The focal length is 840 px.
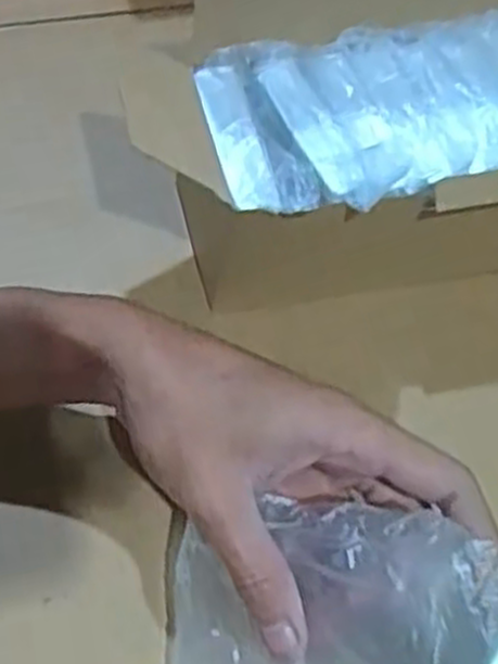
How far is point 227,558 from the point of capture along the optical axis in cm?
31.6

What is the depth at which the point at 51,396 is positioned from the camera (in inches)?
13.90

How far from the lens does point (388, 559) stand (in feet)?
0.987

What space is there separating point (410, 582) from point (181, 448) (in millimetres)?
85

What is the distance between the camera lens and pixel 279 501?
34.1cm

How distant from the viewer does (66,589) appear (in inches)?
14.48

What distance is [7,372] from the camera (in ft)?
1.104

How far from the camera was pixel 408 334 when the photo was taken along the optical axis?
1.476 feet

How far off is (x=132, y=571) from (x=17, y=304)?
12.7 centimetres

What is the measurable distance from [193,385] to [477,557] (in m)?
0.106

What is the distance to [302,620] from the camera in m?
0.320

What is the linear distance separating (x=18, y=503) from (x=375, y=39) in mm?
275

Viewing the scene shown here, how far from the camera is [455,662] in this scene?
0.929 ft

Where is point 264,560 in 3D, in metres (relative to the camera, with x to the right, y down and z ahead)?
(0.003, 0.078, 0.316)

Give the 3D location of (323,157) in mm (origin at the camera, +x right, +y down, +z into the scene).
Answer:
(33, -80, 382)

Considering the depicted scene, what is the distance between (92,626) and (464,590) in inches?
6.22

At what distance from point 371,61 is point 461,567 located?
234 millimetres

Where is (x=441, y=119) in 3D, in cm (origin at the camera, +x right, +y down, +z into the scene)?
(8.7, -9.9, 39.3)
